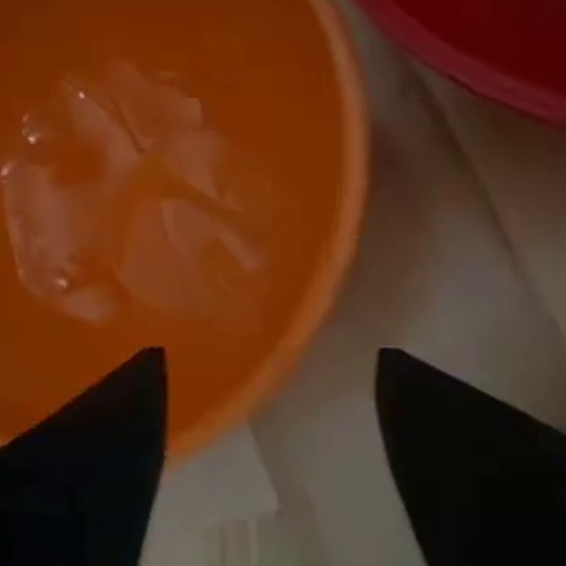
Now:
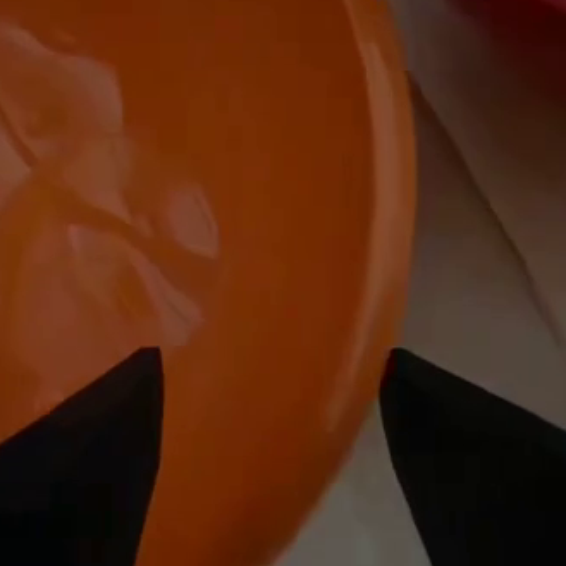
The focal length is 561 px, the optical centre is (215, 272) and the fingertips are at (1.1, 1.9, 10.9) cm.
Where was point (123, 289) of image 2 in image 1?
[194, 239]
